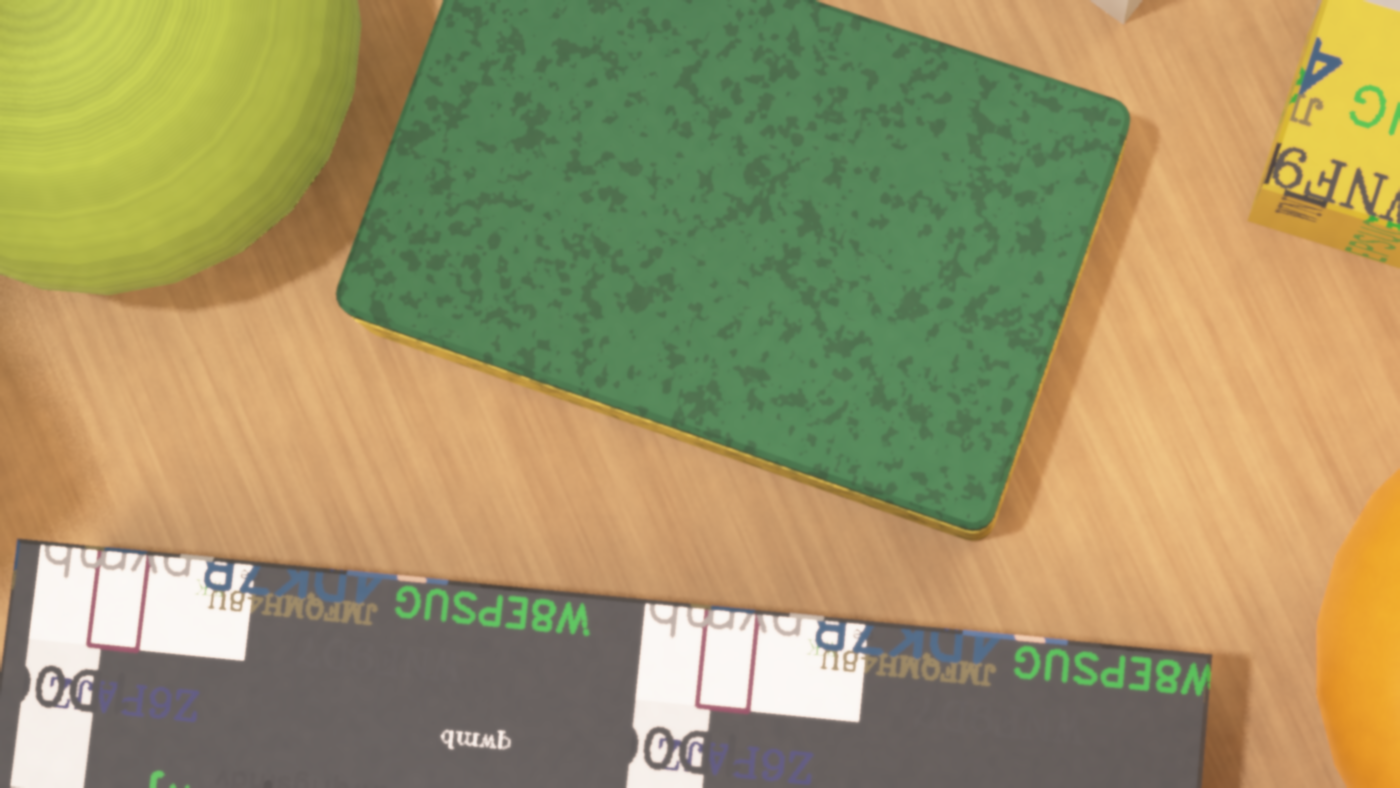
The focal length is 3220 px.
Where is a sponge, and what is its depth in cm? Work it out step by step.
Pixel: (745, 233)
Opposite edges: (406, 99), (1062, 327)
Size in the image = √((1062 - 406)² + (327 - 99)²) = 694 px
Real size ≈ 11.2 cm
Depth = focal length × real size / size in the image = 3220 × 11.2 / 694 = 52.0 cm
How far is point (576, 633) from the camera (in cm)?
49.7
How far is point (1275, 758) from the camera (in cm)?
52.3
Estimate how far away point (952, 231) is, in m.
0.512
